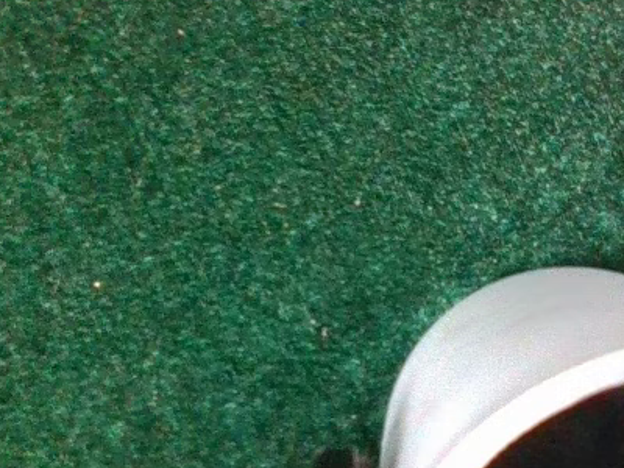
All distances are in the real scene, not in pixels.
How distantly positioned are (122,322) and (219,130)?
42mm

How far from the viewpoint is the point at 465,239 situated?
0.188m

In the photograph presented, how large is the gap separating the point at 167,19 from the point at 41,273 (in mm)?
54

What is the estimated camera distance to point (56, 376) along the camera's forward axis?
185 millimetres

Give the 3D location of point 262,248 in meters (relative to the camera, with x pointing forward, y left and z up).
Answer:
(0.187, 0.010, -0.003)

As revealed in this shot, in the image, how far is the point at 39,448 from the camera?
0.608 ft

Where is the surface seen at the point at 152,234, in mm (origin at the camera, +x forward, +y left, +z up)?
(185, 31, 0)

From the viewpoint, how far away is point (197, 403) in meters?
0.186

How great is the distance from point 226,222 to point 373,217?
0.029m

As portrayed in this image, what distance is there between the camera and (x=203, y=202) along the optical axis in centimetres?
18.6

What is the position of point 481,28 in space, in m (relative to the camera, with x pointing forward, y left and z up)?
(0.187, -0.033, 0.040)

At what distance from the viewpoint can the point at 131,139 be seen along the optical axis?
0.185 meters

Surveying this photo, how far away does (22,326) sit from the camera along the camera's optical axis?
18.5cm

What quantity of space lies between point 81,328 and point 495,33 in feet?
0.325

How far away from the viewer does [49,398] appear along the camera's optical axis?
0.608 feet

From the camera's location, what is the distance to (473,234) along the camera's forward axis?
18.8 centimetres

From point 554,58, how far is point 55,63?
9.7 cm

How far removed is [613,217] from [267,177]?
0.229ft
